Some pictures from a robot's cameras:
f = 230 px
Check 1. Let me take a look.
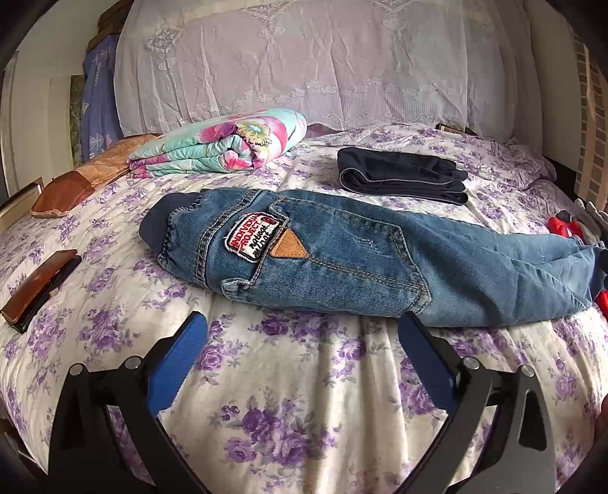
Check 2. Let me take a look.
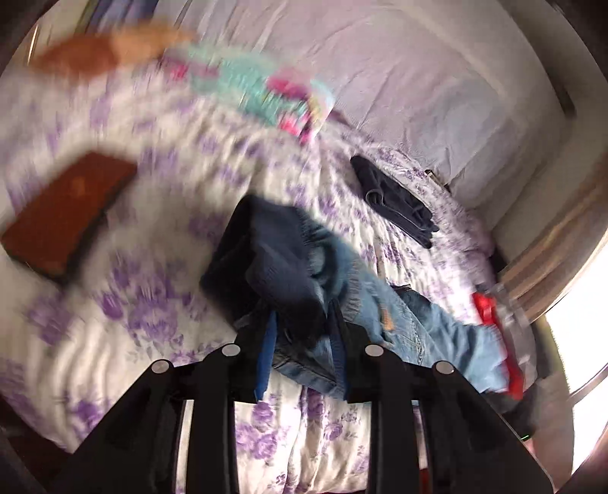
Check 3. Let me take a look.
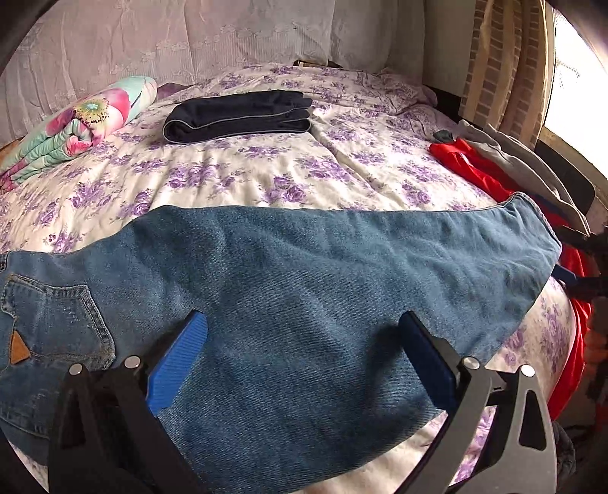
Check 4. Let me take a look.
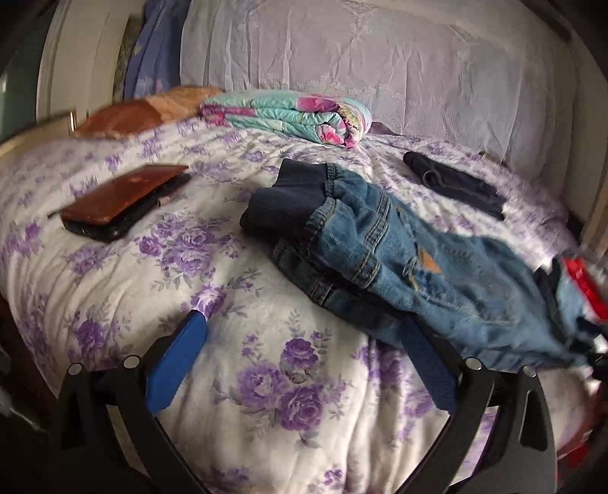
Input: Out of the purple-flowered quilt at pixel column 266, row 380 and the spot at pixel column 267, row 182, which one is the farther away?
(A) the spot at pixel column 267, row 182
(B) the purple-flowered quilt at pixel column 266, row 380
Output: A
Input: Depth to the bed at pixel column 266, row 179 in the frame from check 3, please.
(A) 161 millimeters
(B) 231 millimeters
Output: B
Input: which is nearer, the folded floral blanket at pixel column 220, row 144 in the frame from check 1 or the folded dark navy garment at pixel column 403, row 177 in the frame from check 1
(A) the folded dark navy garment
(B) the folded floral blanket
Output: A
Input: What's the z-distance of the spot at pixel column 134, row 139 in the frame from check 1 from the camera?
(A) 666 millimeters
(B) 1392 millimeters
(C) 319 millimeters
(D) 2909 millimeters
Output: A
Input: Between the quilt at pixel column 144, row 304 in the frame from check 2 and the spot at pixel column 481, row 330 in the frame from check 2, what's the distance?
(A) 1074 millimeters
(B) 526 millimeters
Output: B
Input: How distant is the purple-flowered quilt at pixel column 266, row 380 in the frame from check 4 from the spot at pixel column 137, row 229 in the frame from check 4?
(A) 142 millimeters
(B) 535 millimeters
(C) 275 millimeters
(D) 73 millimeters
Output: A
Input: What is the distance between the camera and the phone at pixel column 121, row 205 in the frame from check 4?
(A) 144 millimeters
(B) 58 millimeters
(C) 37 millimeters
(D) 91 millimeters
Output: A
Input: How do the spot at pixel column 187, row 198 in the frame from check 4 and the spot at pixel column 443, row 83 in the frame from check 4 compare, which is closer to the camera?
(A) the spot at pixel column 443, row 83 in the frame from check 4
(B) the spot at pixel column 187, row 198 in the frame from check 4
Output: B
